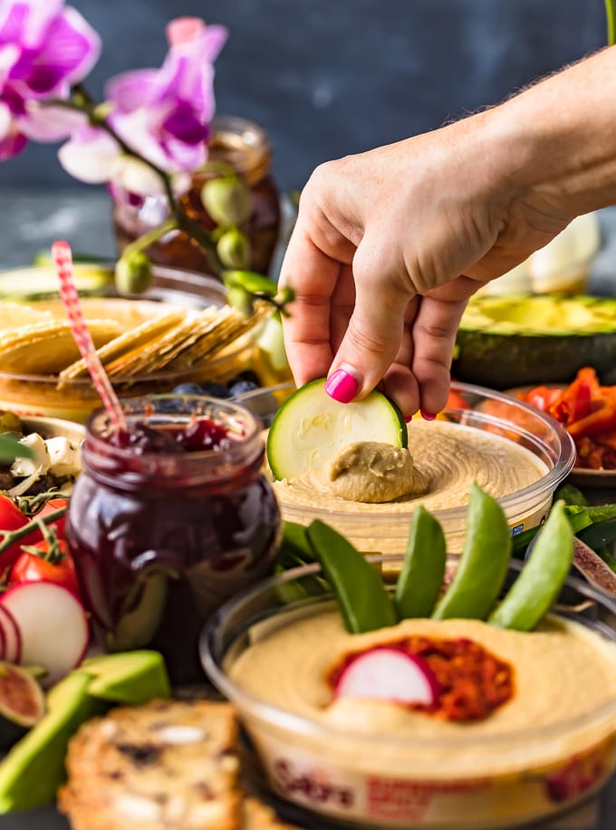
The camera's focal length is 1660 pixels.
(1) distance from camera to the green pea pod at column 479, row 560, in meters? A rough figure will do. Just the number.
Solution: 0.50
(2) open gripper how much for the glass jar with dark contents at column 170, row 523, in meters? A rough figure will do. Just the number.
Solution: 0.07
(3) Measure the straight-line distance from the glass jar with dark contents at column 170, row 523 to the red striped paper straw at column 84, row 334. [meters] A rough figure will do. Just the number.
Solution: 0.07
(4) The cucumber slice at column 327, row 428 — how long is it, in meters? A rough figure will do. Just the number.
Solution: 0.05
